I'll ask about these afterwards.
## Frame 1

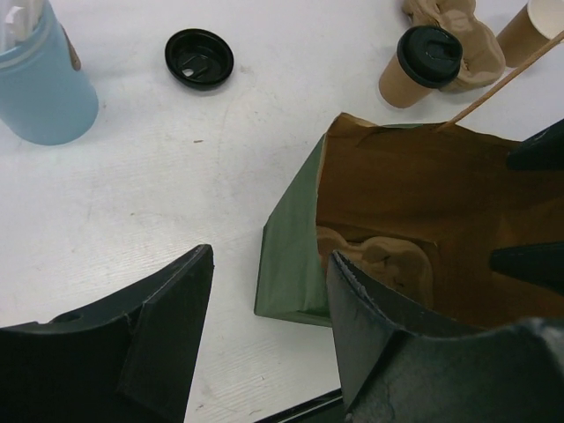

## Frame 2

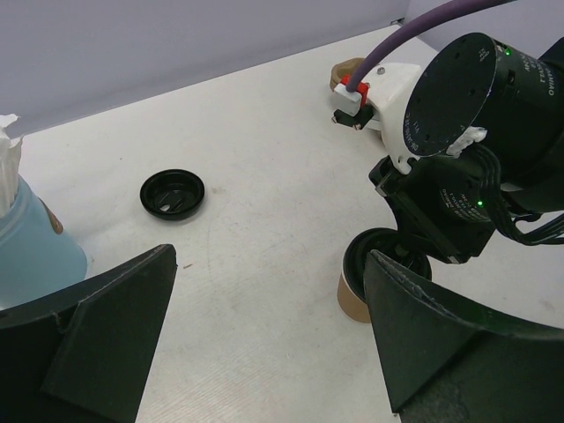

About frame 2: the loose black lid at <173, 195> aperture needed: 9.0 cm
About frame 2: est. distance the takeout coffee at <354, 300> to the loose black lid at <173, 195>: 29.7 cm
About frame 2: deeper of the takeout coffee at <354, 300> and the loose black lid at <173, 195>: the loose black lid
